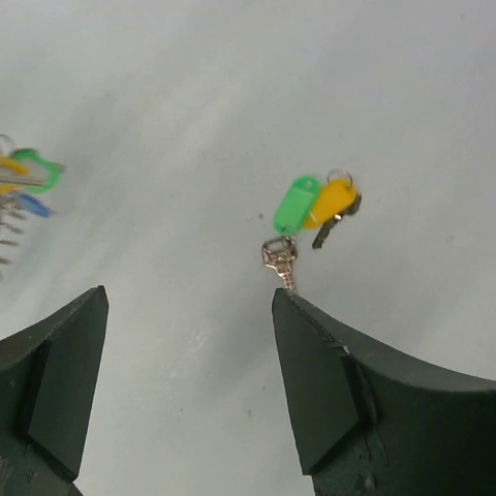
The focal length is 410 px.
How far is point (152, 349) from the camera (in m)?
0.31
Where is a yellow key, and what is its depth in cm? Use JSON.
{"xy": [338, 195], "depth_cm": 30.1}
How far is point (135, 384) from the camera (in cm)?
31.3
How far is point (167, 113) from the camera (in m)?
0.35
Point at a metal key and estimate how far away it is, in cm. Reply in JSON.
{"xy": [278, 252], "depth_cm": 30.9}
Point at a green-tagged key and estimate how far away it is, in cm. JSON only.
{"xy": [295, 209], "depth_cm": 31.0}
